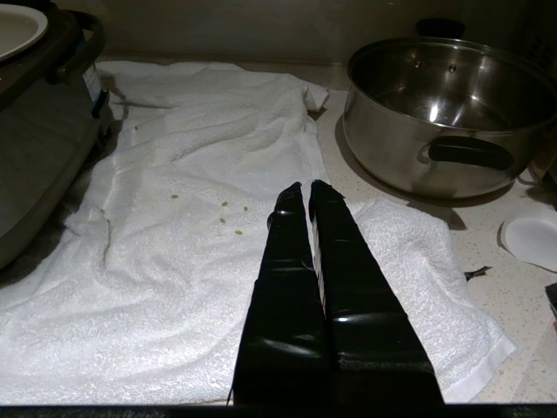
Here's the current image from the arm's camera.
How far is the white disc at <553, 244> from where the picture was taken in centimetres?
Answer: 40.9
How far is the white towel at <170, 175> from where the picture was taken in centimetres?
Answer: 46.8
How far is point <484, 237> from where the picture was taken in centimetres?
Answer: 41.5
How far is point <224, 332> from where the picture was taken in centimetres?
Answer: 32.2
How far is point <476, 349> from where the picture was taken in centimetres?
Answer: 28.4
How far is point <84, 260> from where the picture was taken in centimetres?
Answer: 37.2
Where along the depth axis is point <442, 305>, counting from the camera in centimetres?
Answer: 29.1
